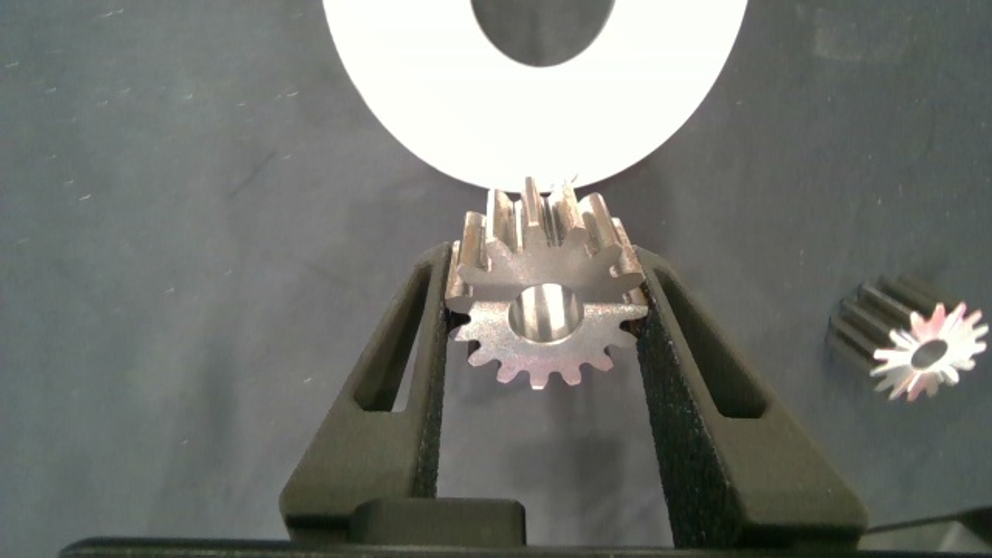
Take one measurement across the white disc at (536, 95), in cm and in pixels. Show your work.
Actual size ≈ 12.5 cm
Edge pixels: (361, 95), (704, 95)
Size in pixels = 704 - 361 = 343 px
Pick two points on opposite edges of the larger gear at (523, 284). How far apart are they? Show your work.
Actual size ≈ 3.9 cm
Edge pixels: (447, 295), (641, 269)
Size in pixels = √((641 - 447)² + (295 - 269)²) = 196 px
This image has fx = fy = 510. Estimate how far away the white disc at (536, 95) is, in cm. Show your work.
Depth = focal length × actual size / size in pixels = 510 × 12.5 / 343 = 18.6 cm
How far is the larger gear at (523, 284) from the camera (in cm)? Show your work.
Depth = focal length × actual size / size in pixels = 510 × 3.9 / 196 = 10.1 cm
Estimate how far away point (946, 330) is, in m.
0.219
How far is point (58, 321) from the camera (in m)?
0.203
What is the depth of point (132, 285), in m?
0.200
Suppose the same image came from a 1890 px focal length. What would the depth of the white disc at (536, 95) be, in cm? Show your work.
Depth = focal length × actual size / size in pixels = 1890 × 12.5 / 343 = 68.9 cm
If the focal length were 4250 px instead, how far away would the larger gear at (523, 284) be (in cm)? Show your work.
Depth = focal length × actual size / size in pixels = 4250 × 3.9 / 196 = 84.6 cm
